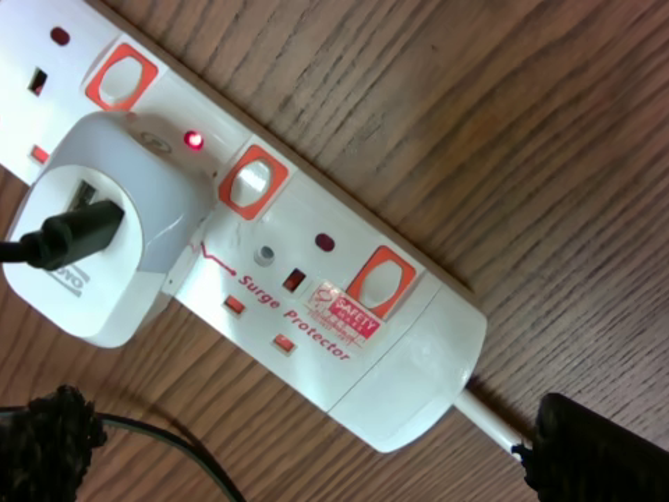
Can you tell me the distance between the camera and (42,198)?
123 millimetres

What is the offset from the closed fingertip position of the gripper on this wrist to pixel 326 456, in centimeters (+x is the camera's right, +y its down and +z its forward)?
(0.0, 5.9, 11.1)

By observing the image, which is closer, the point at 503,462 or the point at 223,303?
the point at 223,303

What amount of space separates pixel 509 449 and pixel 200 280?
0.14m

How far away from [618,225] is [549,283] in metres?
0.03

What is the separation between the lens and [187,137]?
0.14 m

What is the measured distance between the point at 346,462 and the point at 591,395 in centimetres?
10.6

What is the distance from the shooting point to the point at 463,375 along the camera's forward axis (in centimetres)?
15.5

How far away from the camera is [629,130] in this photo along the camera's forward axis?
0.15 meters

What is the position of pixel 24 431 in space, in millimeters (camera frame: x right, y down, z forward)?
(-51, 30, 71)

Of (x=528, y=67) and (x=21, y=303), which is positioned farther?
(x=21, y=303)

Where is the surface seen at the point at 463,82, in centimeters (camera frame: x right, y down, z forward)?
(4.3, -5.6, 15.2)

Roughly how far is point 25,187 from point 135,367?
3.64 inches

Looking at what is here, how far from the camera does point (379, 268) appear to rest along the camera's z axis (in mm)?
152

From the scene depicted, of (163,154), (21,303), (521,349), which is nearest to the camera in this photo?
(163,154)

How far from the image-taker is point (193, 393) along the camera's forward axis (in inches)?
8.11

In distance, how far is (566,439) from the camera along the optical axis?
8.6cm

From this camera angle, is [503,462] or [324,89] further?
[503,462]

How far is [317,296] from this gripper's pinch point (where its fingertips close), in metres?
0.06

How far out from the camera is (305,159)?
0.17 meters

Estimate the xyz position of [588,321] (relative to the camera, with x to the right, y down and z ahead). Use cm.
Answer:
(9.4, 2.6, 17.0)

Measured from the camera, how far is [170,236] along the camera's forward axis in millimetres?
127

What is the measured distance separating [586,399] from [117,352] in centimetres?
20.1

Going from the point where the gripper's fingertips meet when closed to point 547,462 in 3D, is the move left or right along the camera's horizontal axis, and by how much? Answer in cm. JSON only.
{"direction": "right", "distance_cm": 4.7}

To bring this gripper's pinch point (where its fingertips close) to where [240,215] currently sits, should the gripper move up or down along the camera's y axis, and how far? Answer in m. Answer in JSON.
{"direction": "up", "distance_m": 0.046}

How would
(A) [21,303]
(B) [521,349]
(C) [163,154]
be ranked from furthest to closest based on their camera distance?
(A) [21,303] > (B) [521,349] > (C) [163,154]

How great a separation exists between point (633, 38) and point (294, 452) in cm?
20.5
